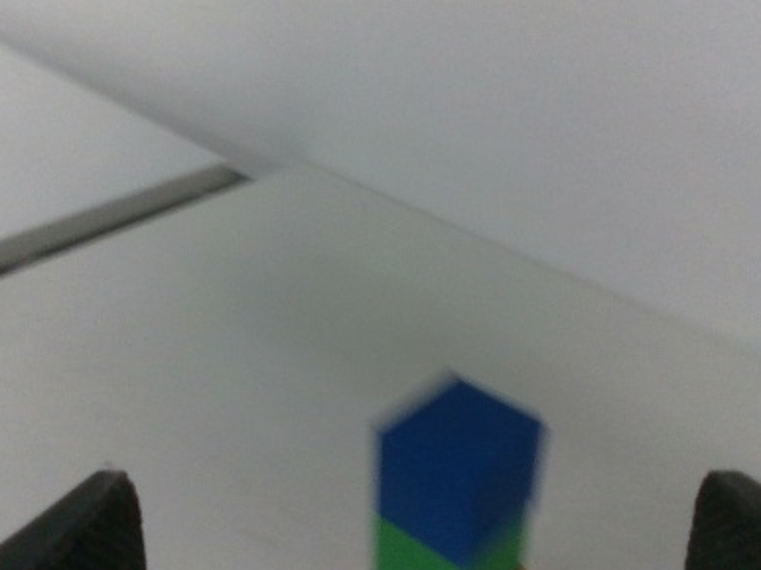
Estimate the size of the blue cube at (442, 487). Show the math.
Real span ≈ 6.4 cm
Edges: (411, 535), (500, 400)
Span in pixels = √((500 - 411)² + (535 - 400)²) = 162 px
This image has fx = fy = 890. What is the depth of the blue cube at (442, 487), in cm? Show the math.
Distance = focal length · real span / span in pixels = 890 · 6.4 / 162 = 35.2 cm
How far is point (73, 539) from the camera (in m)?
0.094
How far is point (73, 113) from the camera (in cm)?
93.0
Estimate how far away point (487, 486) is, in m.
0.333
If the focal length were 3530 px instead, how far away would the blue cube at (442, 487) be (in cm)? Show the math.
Distance = focal length · real span / span in pixels = 3530 · 6.4 / 162 = 139.5 cm
